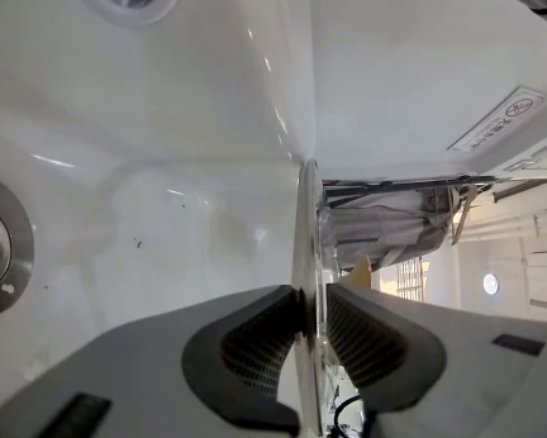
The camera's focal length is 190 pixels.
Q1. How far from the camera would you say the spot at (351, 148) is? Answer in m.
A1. 0.356 m

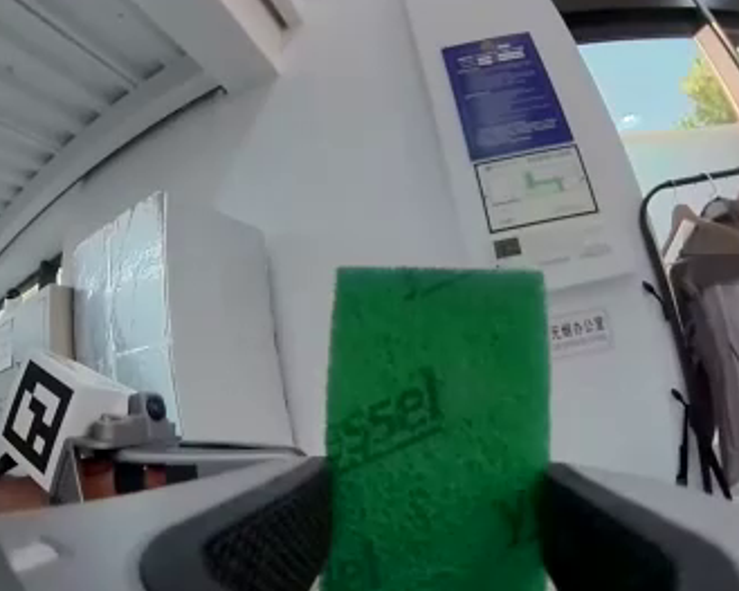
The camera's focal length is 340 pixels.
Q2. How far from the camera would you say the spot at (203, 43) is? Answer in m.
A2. 1.011 m

